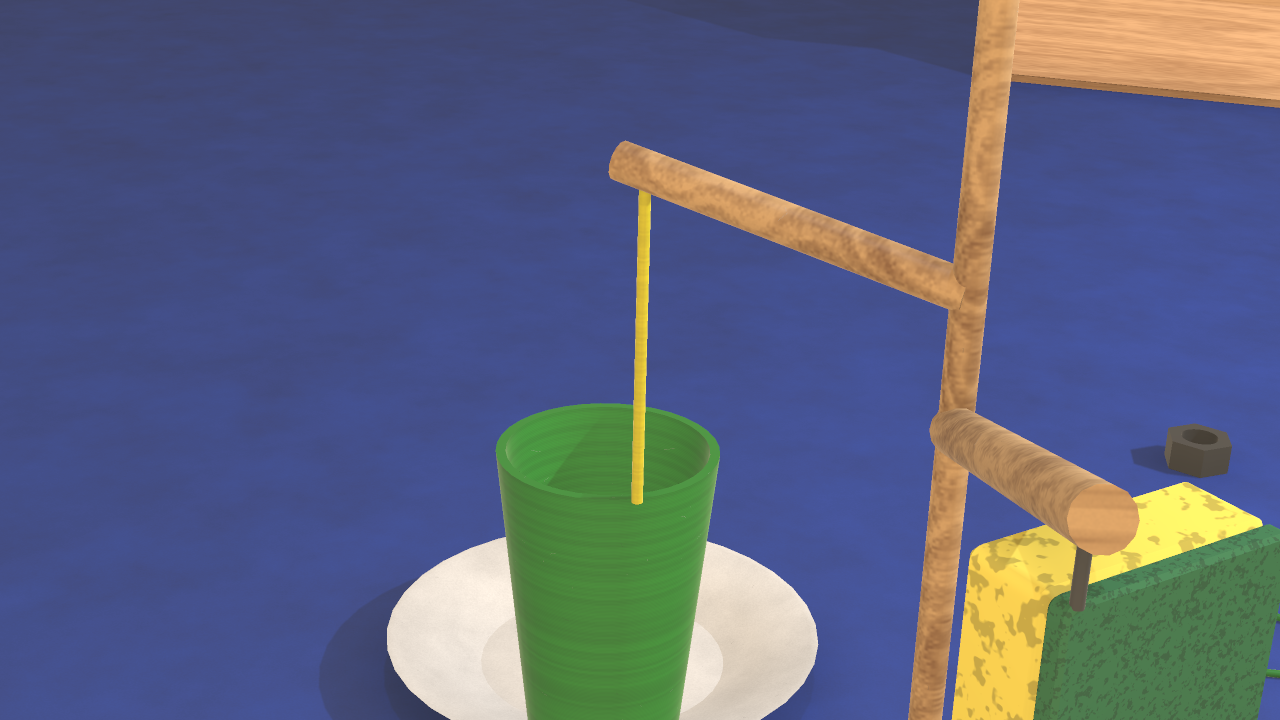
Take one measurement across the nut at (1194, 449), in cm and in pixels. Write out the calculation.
Actual size: about 3.4 cm
Edges: (1166, 445), (1229, 455)
Size in pixels = sqrt((1229 - 1166)^2 + (455 - 445)^2) = 64 px
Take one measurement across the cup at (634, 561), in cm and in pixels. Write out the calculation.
Actual size: about 5.9 cm
Edges: (509, 561), (703, 561)
Size in pixels = 703 - 509 = 194 px
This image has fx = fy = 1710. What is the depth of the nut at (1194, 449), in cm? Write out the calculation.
Depth = focal length * actual size / size in pixels = 1710 * 3.4 / 64 = 90.8 cm
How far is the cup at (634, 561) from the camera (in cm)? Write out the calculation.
Depth = focal length * actual size / size in pixels = 1710 * 5.9 / 194 = 52.0 cm
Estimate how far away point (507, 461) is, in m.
0.512
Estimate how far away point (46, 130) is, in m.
1.562
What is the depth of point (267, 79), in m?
1.763
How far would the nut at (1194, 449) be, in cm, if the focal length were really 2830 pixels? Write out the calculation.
Depth = focal length * actual size / size in pixels = 2830 * 3.4 / 64 = 150.3 cm
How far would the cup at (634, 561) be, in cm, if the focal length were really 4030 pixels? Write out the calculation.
Depth = focal length * actual size / size in pixels = 4030 * 5.9 / 194 = 122.6 cm
